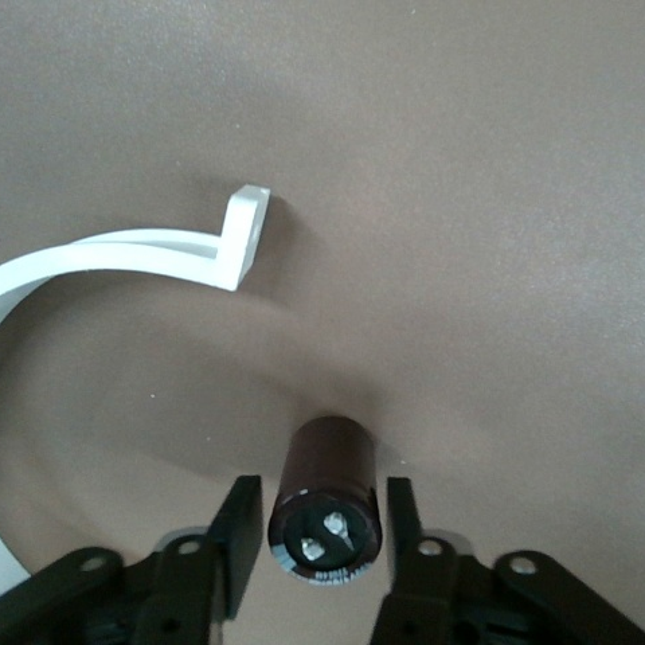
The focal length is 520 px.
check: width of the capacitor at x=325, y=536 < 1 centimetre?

No.

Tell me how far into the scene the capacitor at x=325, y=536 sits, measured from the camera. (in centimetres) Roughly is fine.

About 13 centimetres from the camera.

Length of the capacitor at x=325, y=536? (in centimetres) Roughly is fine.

I'd guess 5 centimetres.

